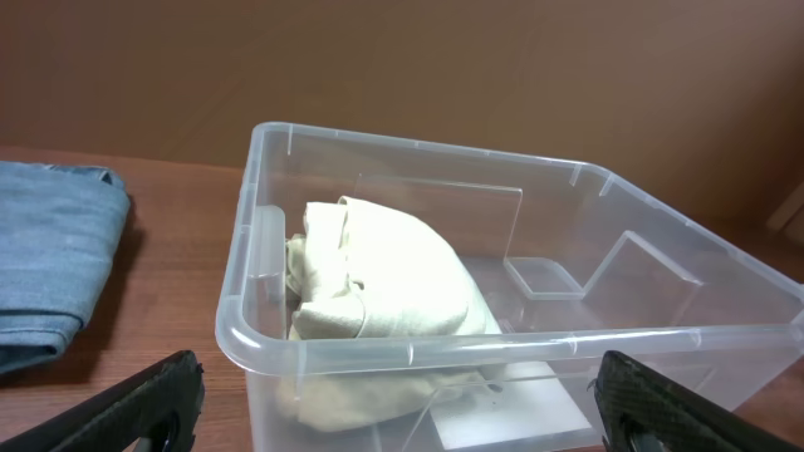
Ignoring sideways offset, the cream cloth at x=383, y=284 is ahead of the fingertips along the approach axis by 16.0 centimeters.
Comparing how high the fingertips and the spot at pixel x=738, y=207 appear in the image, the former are lower.
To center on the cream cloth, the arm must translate left.
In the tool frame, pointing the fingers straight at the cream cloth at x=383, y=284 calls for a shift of 1.2 centimeters to the left and 8.3 centimeters down.
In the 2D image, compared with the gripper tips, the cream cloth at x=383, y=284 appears higher.
